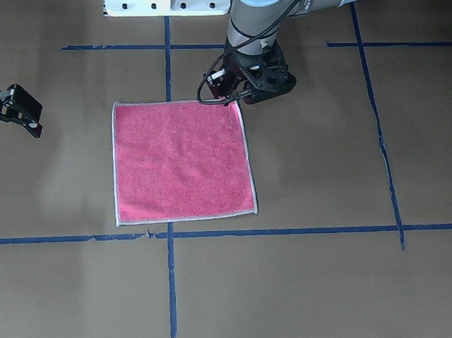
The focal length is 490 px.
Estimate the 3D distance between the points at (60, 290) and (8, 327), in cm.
9.4
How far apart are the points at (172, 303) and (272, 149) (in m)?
0.336
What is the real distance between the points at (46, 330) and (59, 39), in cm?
57.2
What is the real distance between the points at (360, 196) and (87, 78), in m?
0.566
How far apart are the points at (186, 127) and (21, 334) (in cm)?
44.7
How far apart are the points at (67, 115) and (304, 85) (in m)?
0.464
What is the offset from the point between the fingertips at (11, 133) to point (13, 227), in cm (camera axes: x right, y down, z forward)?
-2.5, 15.3, 6.9
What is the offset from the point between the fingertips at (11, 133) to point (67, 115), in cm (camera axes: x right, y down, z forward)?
4.0, -4.8, 16.8
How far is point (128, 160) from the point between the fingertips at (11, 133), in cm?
21.1
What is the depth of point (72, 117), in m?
0.922
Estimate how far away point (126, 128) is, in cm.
91.3
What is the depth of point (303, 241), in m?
0.841
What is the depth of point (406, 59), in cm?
101.1
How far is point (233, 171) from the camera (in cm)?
88.4
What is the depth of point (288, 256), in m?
0.829
